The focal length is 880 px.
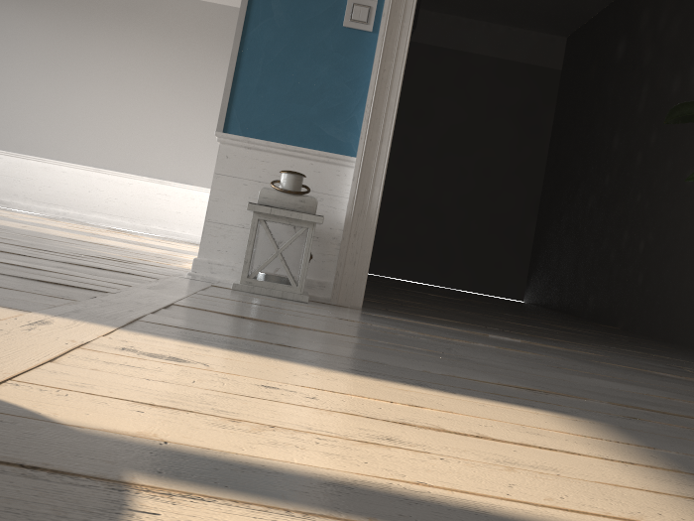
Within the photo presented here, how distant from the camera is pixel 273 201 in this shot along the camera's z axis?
3264mm

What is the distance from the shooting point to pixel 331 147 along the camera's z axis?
3.59m

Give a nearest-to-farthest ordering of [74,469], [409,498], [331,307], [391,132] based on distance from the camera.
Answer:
[74,469], [409,498], [331,307], [391,132]

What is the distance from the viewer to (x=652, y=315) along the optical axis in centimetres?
614

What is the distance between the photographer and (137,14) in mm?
9452

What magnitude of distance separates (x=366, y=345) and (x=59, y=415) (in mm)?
1278

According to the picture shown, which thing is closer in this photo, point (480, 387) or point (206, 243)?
point (480, 387)

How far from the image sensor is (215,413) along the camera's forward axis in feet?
3.53

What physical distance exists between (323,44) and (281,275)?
1003 mm

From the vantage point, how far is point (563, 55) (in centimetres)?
968

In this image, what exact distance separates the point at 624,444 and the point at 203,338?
0.80 m

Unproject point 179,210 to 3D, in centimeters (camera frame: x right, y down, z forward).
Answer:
(-181, -54, 952)

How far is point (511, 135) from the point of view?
9669 mm

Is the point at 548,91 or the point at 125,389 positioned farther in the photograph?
the point at 548,91

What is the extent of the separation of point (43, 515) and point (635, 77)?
7306 mm

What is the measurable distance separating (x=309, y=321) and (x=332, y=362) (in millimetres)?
829

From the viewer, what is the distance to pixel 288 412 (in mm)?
1164

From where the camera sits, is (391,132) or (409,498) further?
(391,132)

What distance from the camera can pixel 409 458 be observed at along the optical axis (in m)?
1.02

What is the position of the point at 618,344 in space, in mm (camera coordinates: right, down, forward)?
(1322, 408, 4315)

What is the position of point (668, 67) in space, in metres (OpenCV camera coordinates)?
(2.44, -1.46, 6.53)

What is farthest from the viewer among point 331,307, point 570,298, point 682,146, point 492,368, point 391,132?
point 570,298

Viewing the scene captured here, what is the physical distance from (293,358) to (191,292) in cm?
117
